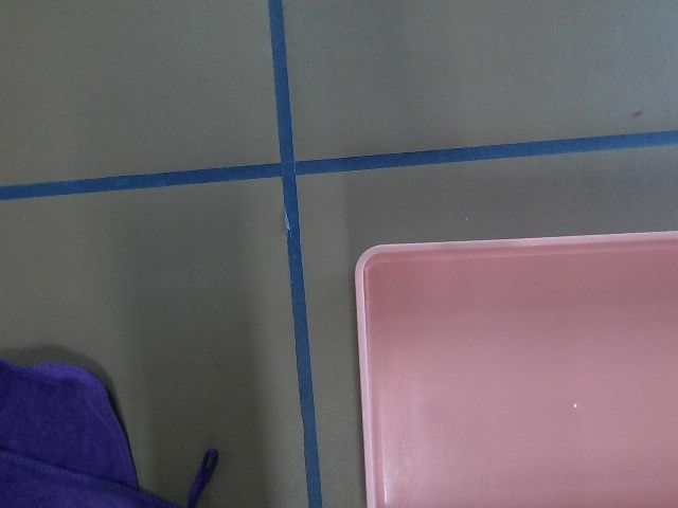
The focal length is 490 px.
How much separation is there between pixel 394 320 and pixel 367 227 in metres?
0.071

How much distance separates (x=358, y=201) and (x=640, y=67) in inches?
9.02

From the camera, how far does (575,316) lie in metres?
0.356

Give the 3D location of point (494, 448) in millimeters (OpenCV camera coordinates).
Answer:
(112, 142, 355)

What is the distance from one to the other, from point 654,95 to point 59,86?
1.423 ft

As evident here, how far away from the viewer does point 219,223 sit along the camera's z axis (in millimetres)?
357

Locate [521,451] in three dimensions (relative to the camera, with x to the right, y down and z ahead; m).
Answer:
(0.132, 0.145, 0.356)

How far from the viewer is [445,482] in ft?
1.168

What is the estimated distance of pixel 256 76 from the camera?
356 mm

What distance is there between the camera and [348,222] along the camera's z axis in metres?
0.358

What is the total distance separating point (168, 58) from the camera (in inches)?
13.98

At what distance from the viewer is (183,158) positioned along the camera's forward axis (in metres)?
0.356

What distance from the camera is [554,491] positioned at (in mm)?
356

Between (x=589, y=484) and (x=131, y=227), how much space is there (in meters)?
0.383

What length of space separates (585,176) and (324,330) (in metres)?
0.222

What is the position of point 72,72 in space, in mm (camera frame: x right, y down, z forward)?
(-194, -131, 355)

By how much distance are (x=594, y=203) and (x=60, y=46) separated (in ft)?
1.331

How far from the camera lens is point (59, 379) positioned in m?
0.346
